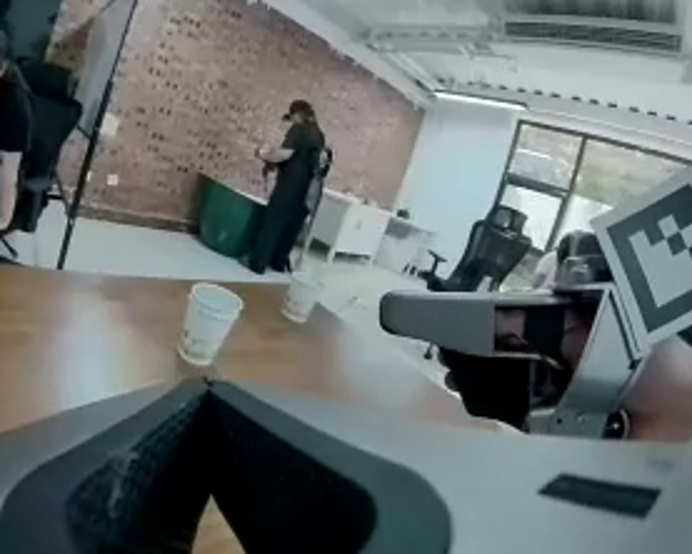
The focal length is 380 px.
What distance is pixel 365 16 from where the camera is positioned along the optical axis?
3.756 metres

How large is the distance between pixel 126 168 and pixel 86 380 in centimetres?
294.1

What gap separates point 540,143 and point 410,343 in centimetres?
387.4

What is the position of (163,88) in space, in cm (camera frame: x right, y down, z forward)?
(-146.9, -157.1, 262.7)

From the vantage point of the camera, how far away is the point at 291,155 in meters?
2.870

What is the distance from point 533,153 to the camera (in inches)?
211.86

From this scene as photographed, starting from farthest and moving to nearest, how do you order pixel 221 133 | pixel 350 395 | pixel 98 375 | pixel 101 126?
pixel 221 133 → pixel 101 126 → pixel 350 395 → pixel 98 375

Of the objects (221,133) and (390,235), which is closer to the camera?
(221,133)

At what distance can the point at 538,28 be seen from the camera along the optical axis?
2717 millimetres

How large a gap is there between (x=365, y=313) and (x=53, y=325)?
313.2 cm

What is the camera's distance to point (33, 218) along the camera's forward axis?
4.052 feet

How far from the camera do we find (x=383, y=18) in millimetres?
3769

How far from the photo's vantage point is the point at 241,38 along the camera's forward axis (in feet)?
9.794

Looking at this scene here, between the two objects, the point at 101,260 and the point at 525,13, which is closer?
the point at 101,260

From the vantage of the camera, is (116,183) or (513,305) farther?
(116,183)

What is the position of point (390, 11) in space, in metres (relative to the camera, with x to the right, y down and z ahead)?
(0.673, -2.777, 3.570)

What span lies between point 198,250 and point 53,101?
1.971 meters

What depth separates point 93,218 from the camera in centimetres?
263.8

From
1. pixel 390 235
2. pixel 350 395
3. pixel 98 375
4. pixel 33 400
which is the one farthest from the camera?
pixel 390 235

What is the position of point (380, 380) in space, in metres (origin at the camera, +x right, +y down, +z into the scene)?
(0.067, 0.190, 0.736)

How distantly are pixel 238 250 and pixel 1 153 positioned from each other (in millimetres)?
2350

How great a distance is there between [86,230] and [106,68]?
144.4 cm

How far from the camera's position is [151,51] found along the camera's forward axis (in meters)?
2.391
